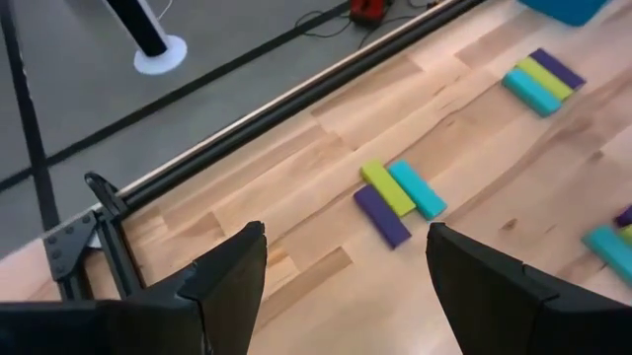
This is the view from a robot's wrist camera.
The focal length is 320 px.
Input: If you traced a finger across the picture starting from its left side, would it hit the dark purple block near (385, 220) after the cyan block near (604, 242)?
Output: no
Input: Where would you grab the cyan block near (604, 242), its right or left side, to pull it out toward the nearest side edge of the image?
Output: right
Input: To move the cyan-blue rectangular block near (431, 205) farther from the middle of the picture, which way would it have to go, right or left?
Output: right
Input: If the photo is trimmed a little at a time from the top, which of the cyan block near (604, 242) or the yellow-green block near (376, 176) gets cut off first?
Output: the yellow-green block
